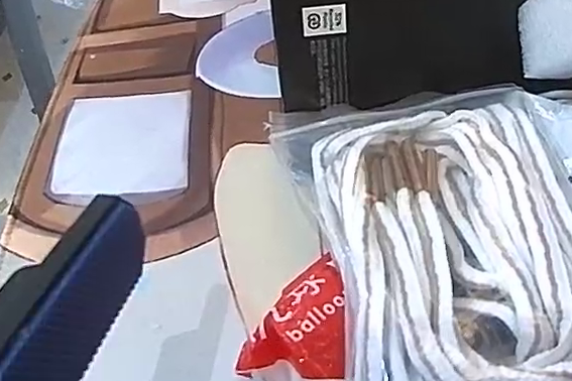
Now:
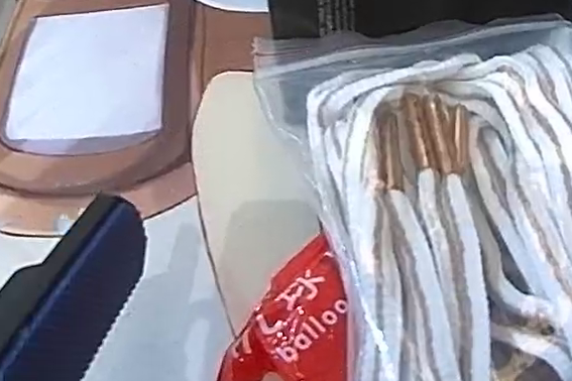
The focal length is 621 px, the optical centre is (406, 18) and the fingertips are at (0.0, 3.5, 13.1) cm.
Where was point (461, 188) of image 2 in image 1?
[430, 201]
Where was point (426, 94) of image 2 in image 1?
[403, 140]
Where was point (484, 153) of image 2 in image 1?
[450, 183]
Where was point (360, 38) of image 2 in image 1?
[353, 109]
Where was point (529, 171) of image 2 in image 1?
[482, 188]
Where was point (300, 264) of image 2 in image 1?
[306, 273]
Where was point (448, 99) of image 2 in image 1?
[421, 145]
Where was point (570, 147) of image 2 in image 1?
[514, 168]
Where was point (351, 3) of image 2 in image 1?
[345, 78]
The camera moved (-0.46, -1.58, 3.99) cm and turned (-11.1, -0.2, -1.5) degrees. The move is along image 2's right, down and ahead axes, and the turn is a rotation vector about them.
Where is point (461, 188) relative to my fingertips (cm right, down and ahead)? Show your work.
Match in image 1: (430, 201)
Lens distortion: small
With the camera's turn undone = (430, 201) rotated by (11.1, 0.2, 1.5) degrees = (428, 76)
Disparity in y = 76 − 188 = -112 px
Pixels from centre = 76 − 18 = 58 px
Depth = (focal length × move down − pixels from centre × move ahead) ÷ disparity = (621 × (-1.58) − 58 × 3.99) ÷ (-112) = (-981.18 − 231.42) ÷ (-112) = -1212.6 ÷ (-112) = 10.8 cm
Right of the camera = (x − centre x) × depth ÷ focal length = (461 − 406) × 10.8 ÷ 621 = 1.0 cm
Down from the camera = (y − centre y) × depth ÷ focal length = (188 − 18) × 10.8 ÷ 621 = 3.0 cm
From the fingertips = (right, down, depth) − fingertips = (1.0, 3.0, 10.8) − (0.0, 3.5, 13.1) = (1.0, -0.5, -2.3) cm
Between the fingers? maybe
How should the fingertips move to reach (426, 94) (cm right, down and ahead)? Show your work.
Match in image 1: (403, 140)
Lens distortion: small
With the camera's turn undone = (403, 140) rotated by (11.1, 0.2, 1.5) degrees = (404, 18)
Disparity in y = 18 − 94 = -76 px
Pixels from centre = 18 − 18 = 0 px
Depth = (focal length × move down − pixels from centre × move ahead) ÷ disparity = (621 × (-1.58) − 0 × 3.99) ÷ (-76) = (-981.18 − 0) ÷ (-76) = -981.18 ÷ (-76) = 12.9 cm
Right of the camera = (x − centre x) × depth ÷ focal length = (426 − 406) × 12.9 ÷ 621 = 0.4 cm
Down from the camera = (y − centre y) × depth ÷ focal length = (94 − 18) × 12.9 ÷ 621 = 1.6 cm
From the fingertips = (right, down, depth) − fingertips = (0.4, 1.6, 12.9) − (0.0, 3.5, 13.1) = (0.4, -1.9, -0.2) cm
Between the fingers? no
